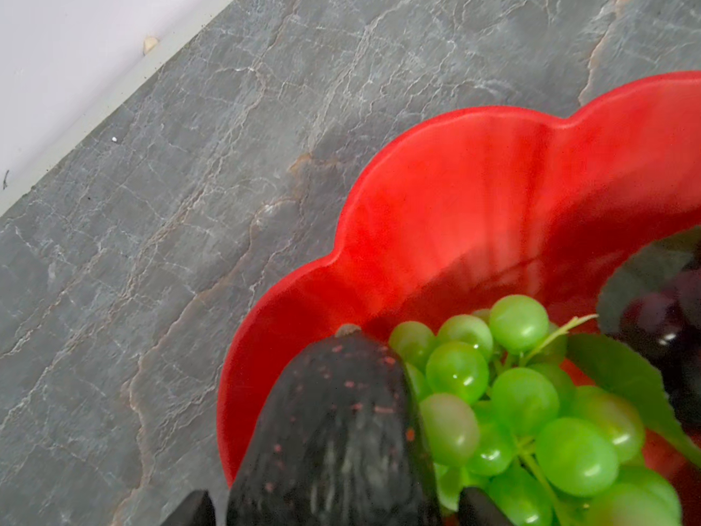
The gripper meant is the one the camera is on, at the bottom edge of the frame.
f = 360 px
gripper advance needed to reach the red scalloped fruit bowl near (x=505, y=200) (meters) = 0.08
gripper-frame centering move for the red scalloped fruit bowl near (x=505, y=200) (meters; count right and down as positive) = +0.07, -0.06
